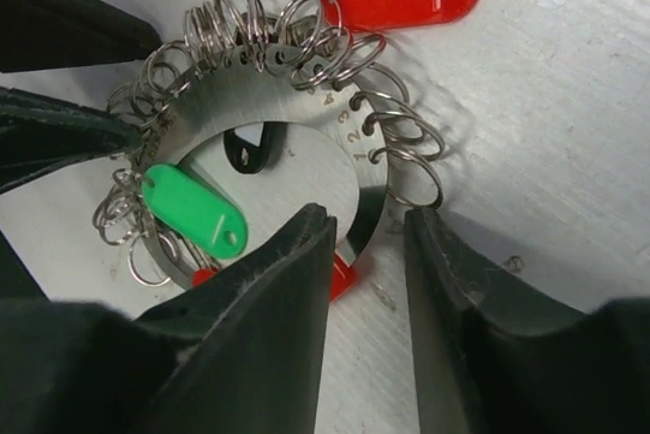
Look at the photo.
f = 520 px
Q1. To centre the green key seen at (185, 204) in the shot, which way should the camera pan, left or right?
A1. left

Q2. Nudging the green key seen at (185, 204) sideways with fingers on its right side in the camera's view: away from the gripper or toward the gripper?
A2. away from the gripper

